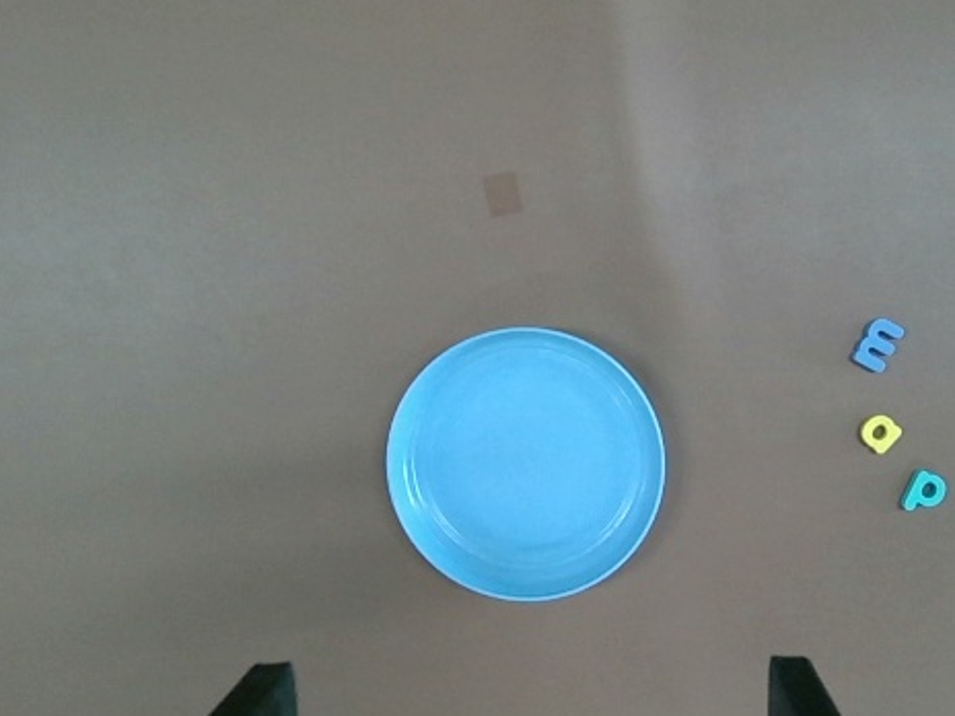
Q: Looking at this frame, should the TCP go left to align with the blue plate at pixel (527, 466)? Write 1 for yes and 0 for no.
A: 1
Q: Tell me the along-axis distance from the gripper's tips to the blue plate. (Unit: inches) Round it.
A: 16
